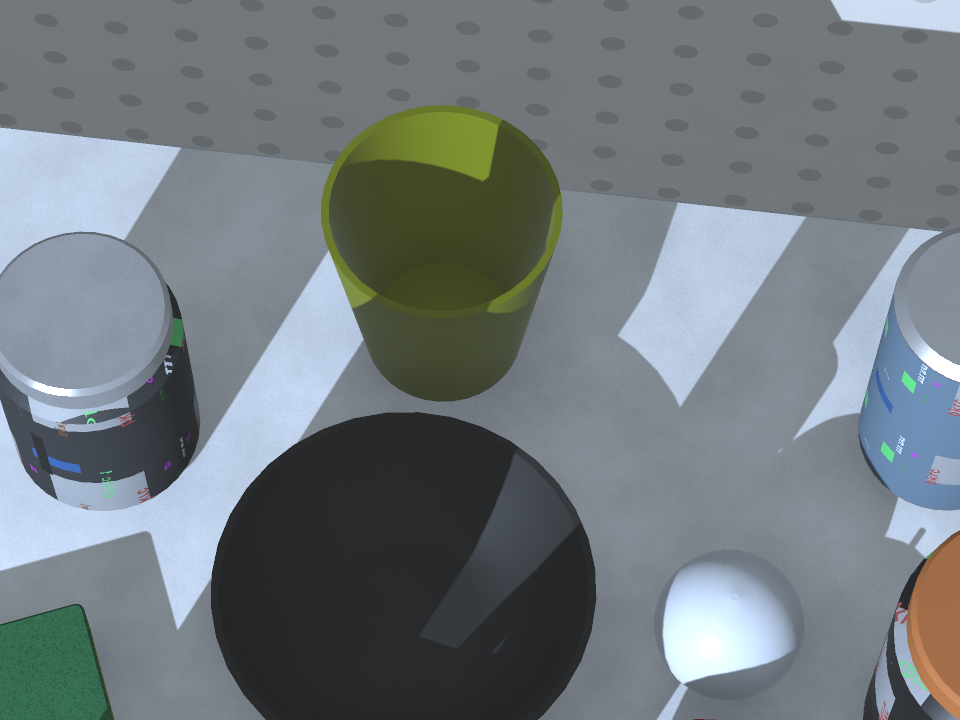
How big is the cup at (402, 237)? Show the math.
Real span ≈ 8.7 cm
Edges: (321, 208), (541, 286)
Apparent span = sqrt((541 - 321)^2 + (286 - 208)^2) = 233 px
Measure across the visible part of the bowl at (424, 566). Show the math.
Real span ≈ 14.3 cm
Edges: (213, 566), (594, 566)
Apparent span = 594 - 213 = 381 px
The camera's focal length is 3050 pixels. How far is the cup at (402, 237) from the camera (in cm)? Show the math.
Distance from the camera = focal length * real span / apparent span = 3050 * 8.7 / 233 = 113.9 cm
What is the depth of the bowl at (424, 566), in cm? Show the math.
Distance from the camera = focal length * real span / apparent span = 3050 * 14.3 / 381 = 114.5 cm
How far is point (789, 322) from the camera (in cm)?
124.0
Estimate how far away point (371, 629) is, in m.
1.178
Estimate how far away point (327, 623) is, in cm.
117.9
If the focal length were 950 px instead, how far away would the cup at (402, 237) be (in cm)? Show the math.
Distance from the camera = focal length * real span / apparent span = 950 * 8.7 / 233 = 35.5 cm
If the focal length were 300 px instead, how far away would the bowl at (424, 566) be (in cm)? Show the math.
Distance from the camera = focal length * real span / apparent span = 300 * 14.3 / 381 = 11.3 cm
